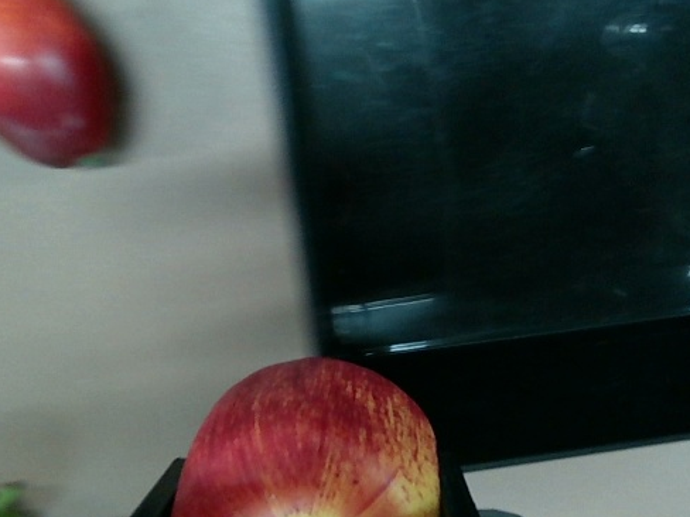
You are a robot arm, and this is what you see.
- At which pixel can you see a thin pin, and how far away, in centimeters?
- I don't see the thin pin anywhere in the frame.
- So how far away from us is the box seen at <501, 167> in this picture (centimeters)?
- Around 30.4 centimetres.
